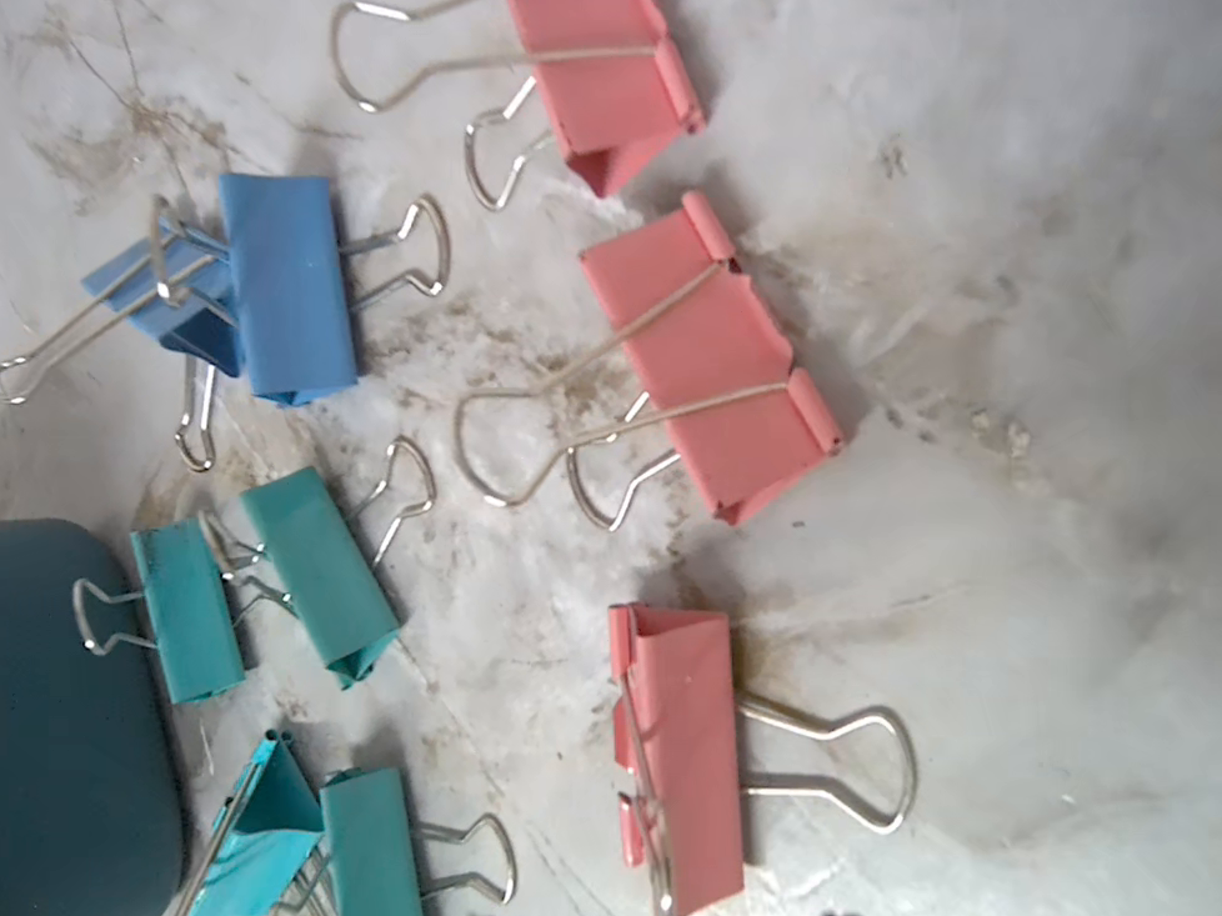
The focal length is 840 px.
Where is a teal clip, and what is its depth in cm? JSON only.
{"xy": [193, 646], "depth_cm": 25.4}
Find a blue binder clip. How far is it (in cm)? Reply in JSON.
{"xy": [276, 209], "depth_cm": 20.7}
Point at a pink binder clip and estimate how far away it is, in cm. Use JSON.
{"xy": [609, 78], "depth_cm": 15.1}
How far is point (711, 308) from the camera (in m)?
0.147
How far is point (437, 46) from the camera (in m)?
0.193
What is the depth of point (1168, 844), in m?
0.123
